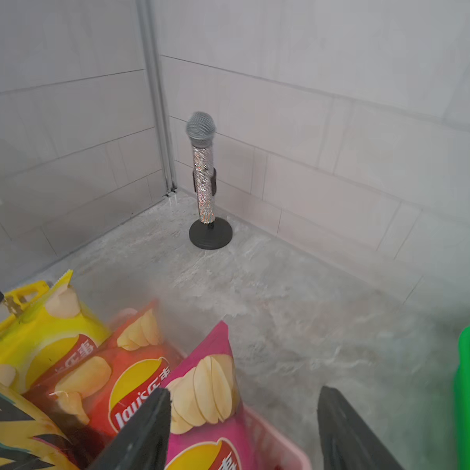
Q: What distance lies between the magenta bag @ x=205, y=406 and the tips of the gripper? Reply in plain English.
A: 17.8 centimetres away.
